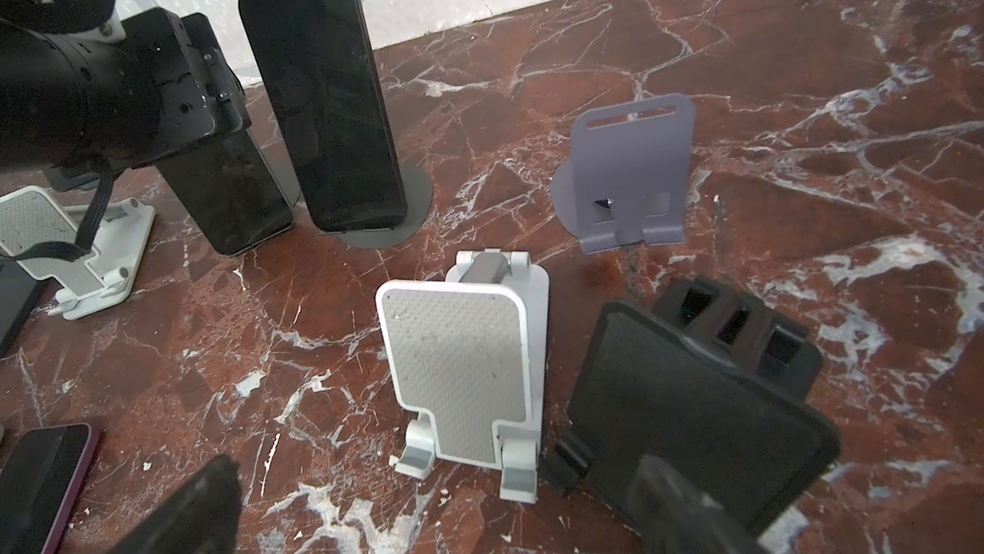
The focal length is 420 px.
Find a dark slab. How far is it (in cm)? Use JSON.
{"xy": [230, 195], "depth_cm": 33.4}
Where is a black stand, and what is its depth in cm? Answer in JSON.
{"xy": [690, 408], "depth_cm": 13.7}
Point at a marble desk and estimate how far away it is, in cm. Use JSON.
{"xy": [916, 312], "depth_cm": 20.2}
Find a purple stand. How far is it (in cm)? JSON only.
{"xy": [625, 168], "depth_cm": 22.8}
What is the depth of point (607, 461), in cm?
17.5
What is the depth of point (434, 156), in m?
0.361
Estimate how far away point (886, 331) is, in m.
0.201
